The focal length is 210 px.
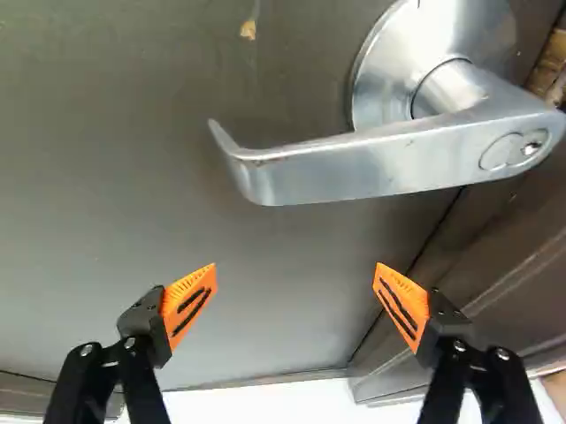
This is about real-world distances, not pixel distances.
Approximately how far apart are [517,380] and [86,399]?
0.182 m

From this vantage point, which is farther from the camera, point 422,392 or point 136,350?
point 422,392

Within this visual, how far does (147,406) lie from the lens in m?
0.079

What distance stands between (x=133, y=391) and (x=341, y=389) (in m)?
0.903

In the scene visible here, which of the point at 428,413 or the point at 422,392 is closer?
the point at 428,413

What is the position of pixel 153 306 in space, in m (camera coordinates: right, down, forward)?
(-0.075, 0.047, 0.115)

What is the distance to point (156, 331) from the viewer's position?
0.112 meters

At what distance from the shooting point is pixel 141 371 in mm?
91

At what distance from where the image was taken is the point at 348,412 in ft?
2.321

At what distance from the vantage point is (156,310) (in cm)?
11.9

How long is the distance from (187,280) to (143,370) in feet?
0.208

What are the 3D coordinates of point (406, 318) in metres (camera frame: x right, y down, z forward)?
(0.074, 0.063, 0.134)

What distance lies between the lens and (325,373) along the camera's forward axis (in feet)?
2.656

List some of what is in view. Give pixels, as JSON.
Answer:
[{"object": "lever", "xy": [355, 168]}]

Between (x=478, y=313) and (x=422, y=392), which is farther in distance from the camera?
(x=422, y=392)

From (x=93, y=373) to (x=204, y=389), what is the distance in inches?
37.70

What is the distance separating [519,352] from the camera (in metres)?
0.156

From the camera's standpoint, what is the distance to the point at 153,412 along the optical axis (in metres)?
0.077
